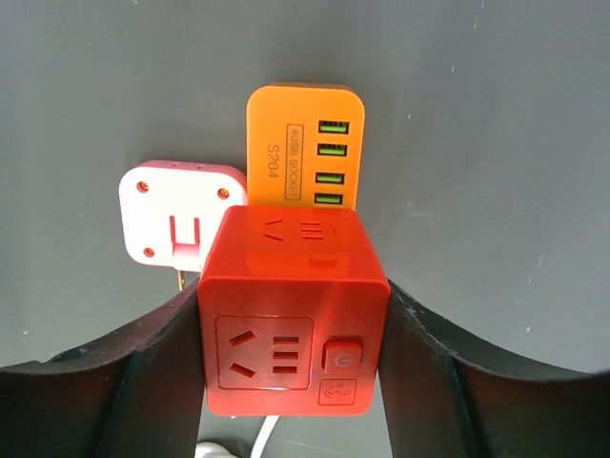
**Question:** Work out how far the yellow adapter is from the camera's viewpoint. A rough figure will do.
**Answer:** 16 centimeters.

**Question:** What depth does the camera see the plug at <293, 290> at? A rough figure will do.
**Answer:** 11 centimeters.

